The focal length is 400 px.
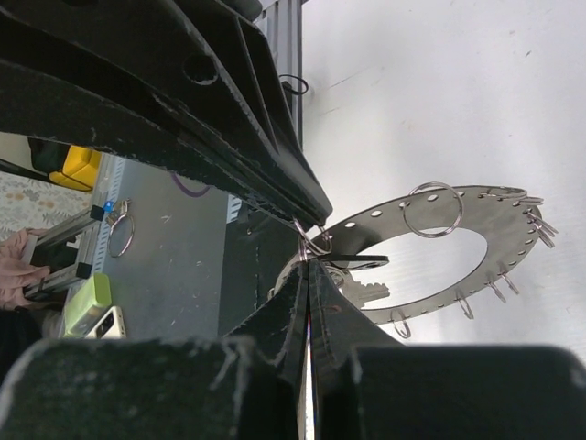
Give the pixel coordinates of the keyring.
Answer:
(434,210)

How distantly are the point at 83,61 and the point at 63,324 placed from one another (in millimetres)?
796

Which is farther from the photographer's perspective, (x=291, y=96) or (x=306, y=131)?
(x=291, y=96)

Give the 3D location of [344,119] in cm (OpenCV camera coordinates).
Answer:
(6.6, -12.6, 49.6)

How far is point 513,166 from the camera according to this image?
343 millimetres

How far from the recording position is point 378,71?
490mm

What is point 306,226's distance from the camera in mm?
160

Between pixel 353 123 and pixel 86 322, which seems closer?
pixel 353 123

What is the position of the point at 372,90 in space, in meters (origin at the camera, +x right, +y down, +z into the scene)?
(0.099, -0.160, 0.485)

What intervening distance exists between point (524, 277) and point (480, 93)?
7.61 inches

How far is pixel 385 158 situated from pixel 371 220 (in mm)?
296

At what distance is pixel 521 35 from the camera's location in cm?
38.4

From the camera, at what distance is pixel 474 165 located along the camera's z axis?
366 millimetres

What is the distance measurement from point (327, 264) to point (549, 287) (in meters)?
0.226

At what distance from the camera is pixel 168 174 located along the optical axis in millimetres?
723

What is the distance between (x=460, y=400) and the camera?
30 mm

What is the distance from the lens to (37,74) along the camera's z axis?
8.4 centimetres

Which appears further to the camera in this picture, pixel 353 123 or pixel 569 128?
pixel 353 123
